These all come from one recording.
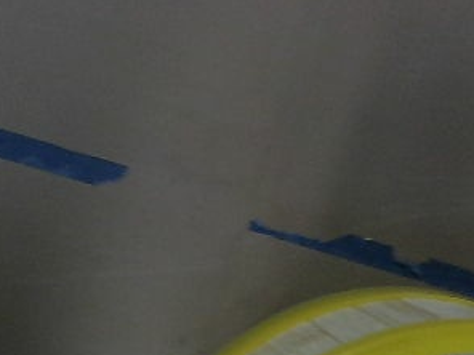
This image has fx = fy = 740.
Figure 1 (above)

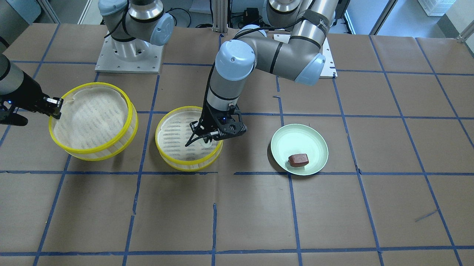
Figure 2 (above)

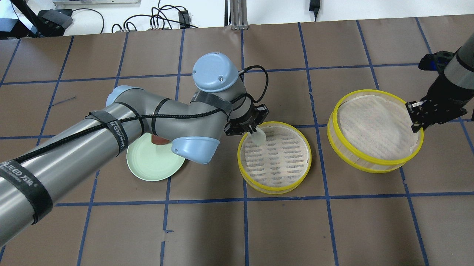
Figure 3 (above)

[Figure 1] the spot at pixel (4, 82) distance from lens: 250 mm
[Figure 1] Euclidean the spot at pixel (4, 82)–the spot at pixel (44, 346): 94 mm
